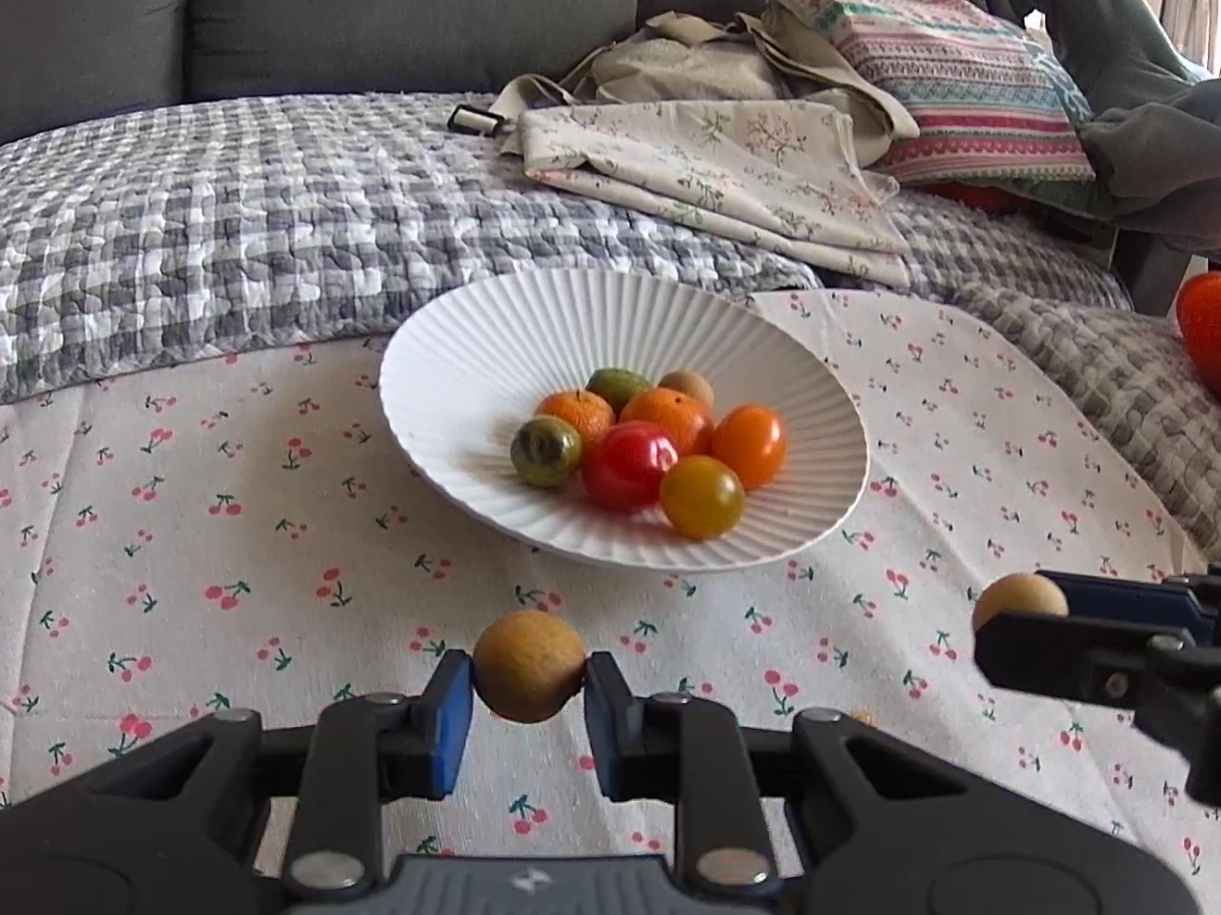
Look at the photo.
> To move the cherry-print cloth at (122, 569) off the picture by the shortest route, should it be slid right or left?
left
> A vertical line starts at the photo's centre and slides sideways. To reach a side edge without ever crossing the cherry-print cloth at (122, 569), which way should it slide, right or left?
right
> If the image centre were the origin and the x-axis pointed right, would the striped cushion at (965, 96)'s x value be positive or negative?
positive
